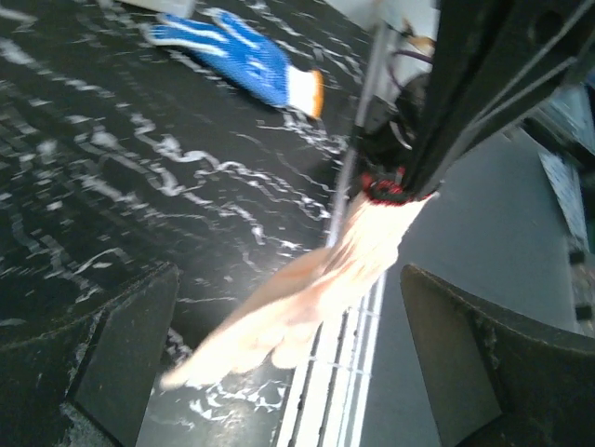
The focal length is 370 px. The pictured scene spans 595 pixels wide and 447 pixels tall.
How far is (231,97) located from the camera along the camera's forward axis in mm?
439

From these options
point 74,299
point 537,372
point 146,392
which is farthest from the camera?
point 74,299

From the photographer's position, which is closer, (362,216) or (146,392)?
(146,392)

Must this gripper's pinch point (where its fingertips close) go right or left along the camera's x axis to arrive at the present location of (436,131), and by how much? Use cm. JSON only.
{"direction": "right", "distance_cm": 6.0}

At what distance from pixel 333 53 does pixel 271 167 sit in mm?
252

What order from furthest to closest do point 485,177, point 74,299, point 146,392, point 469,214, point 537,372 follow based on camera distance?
point 485,177, point 469,214, point 74,299, point 146,392, point 537,372

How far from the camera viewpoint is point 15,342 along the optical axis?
6.9 cm

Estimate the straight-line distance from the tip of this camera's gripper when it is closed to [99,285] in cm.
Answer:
22.7

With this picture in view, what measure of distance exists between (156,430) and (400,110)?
1.344 feet

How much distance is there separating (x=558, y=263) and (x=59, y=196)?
788mm

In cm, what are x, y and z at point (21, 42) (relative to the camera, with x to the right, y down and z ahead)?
(-25.6, -17.5, 34.3)

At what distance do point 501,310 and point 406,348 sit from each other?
1.222 feet

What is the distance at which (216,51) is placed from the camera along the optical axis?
424 mm

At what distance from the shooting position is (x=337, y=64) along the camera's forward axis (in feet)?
1.830

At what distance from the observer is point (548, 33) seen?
11.1 centimetres

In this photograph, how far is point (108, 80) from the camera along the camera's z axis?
1.219 feet

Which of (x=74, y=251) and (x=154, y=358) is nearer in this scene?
(x=154, y=358)

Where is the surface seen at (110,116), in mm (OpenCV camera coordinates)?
(-179, -109, 359)

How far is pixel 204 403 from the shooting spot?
1.032 feet

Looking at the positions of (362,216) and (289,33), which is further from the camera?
(289,33)

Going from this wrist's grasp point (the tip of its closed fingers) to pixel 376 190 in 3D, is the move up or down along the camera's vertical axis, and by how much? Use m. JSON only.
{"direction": "up", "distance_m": 0.034}

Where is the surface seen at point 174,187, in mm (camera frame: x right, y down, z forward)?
(-117, -39, 367)

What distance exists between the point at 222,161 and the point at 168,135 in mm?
62

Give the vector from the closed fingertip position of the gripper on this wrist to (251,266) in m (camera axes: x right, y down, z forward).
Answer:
(-0.039, 0.023, 0.229)

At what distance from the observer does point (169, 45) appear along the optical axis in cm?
41.8

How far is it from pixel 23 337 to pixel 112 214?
0.920 feet

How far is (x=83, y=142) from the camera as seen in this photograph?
33.9 centimetres
